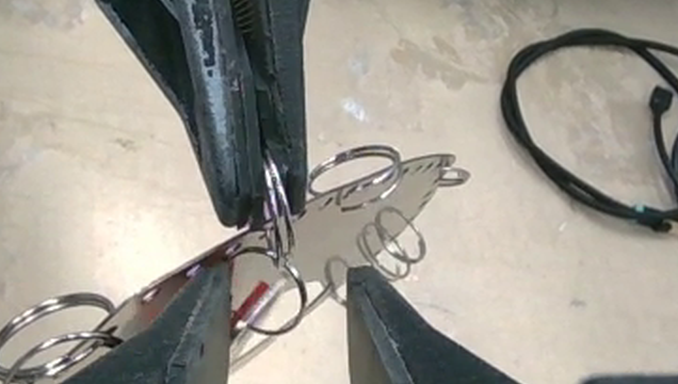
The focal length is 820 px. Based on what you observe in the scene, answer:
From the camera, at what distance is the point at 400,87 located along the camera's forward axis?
0.587 metres

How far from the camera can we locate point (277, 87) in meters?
0.142

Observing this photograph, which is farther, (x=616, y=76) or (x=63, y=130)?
(x=616, y=76)

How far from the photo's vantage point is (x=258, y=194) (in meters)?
0.147

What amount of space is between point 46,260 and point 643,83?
460 millimetres

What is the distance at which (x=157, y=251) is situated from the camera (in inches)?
19.21

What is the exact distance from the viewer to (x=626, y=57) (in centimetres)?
65.4

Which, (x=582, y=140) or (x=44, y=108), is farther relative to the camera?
(x=582, y=140)

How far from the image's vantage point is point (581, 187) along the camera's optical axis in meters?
0.573

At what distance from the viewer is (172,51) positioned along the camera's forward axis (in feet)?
0.550

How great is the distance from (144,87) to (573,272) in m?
0.308

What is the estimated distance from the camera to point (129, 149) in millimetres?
514

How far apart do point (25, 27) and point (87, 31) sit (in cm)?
4.1

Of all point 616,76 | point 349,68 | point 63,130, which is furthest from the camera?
point 616,76

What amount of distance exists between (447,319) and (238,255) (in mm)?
375

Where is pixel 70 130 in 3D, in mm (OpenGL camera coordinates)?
(-170, 39, -509)

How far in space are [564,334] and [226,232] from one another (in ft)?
0.723

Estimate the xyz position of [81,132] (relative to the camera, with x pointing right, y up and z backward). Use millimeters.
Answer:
(-164, 38, -511)

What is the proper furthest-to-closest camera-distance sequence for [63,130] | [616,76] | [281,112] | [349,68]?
[616,76] > [349,68] > [63,130] > [281,112]

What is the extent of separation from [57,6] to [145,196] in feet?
0.519

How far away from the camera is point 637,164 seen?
1.992ft

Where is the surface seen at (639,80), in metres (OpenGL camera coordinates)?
(0.235, 0.089, -0.647)

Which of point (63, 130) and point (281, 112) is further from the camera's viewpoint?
point (63, 130)
